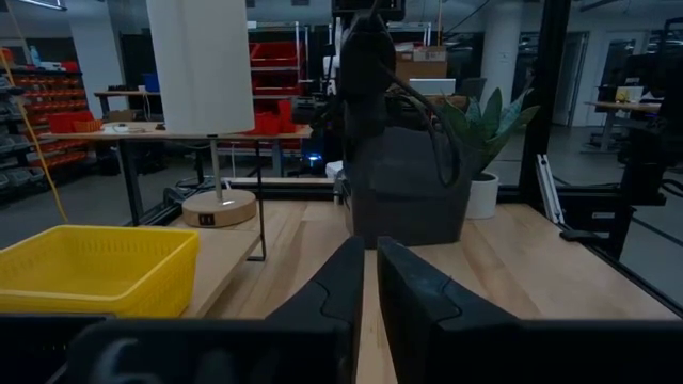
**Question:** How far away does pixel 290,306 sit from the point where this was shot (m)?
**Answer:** 0.063 metres

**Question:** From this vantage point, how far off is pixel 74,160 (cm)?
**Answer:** 356.3 centimetres

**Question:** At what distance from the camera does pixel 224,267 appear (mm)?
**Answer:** 432 millimetres

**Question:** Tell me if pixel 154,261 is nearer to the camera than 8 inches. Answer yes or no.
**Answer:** No

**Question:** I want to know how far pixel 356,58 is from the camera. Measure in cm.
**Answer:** 37.0 centimetres

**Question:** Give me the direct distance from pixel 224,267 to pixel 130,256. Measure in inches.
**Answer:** 4.5 inches

